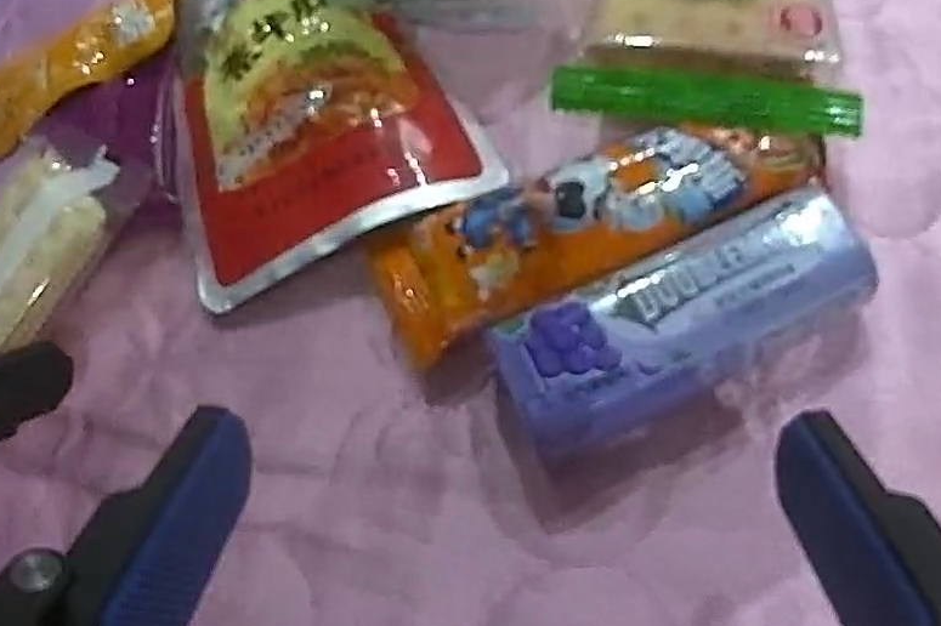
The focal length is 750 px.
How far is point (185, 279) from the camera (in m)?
0.179
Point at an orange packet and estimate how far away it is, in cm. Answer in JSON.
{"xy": [471, 262], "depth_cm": 15.6}
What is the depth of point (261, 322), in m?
0.170
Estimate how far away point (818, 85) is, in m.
0.151
